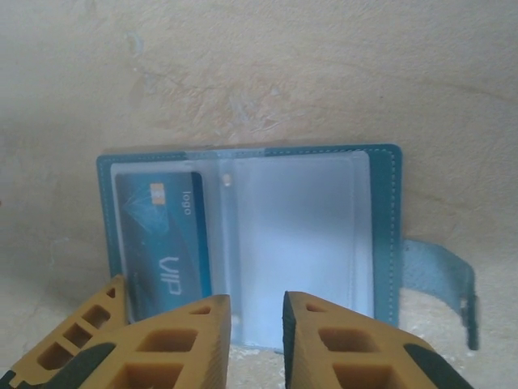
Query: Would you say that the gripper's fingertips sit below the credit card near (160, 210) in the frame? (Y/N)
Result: Y
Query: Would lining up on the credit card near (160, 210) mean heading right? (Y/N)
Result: N
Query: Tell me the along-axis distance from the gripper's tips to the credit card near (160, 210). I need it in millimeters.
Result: 73 mm
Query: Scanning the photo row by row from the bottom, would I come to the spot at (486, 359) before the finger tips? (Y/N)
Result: Y
